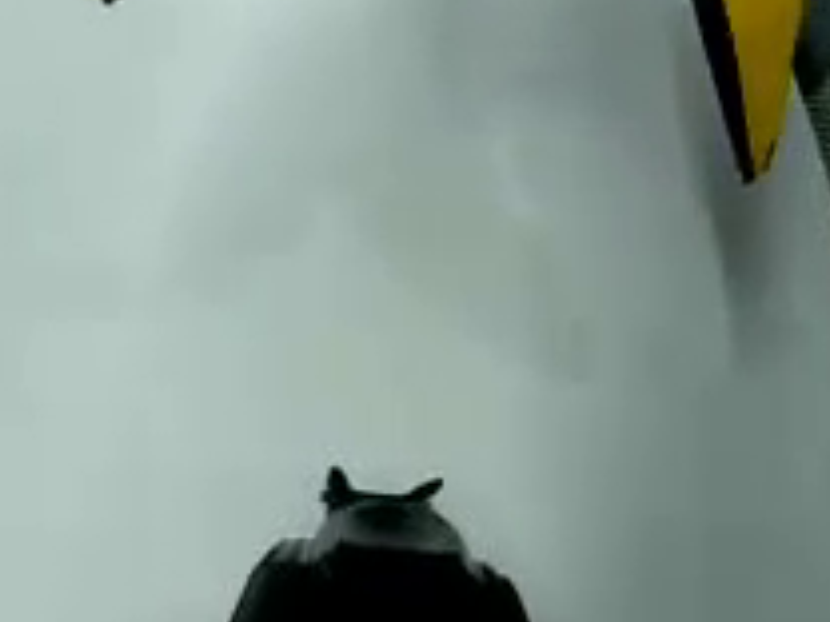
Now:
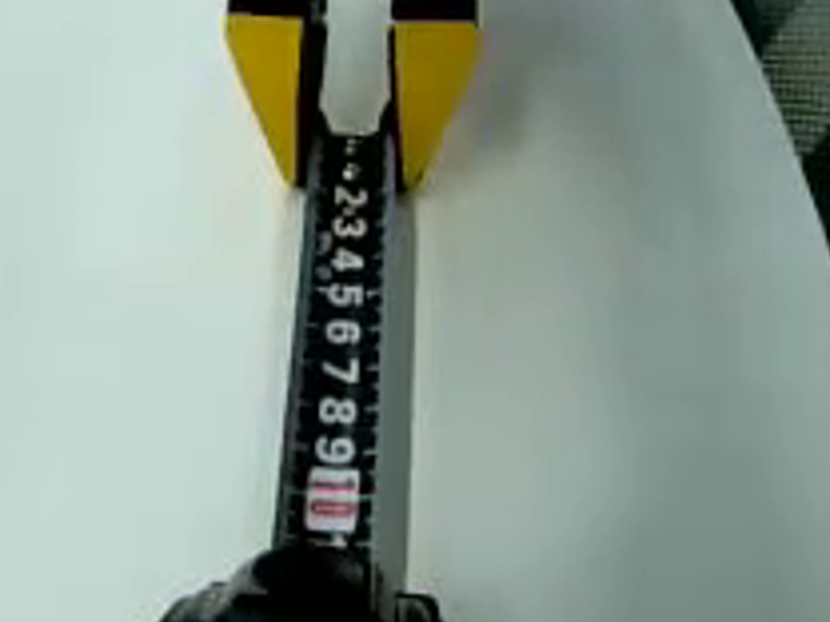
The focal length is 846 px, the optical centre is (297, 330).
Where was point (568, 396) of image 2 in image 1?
[606, 410]
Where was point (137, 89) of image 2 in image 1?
[210, 74]
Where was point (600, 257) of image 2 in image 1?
[645, 282]
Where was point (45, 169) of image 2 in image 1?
[115, 142]
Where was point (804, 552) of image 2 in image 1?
[813, 579]
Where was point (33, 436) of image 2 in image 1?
[88, 400]
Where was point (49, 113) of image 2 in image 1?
[121, 88]
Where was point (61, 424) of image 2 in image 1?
[117, 391]
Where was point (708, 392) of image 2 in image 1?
[736, 420]
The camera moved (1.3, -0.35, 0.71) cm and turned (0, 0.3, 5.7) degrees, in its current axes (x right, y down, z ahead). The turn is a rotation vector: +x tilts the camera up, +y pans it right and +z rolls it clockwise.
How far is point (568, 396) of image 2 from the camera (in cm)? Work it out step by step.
Same point in image 1: (606, 410)
Lens distortion: too large to triangulate
Estimated depth ≈ 19.4 cm
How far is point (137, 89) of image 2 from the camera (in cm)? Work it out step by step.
Same point in image 1: (210, 74)
Lens distortion: too large to triangulate
Estimated depth ≈ 26.1 cm
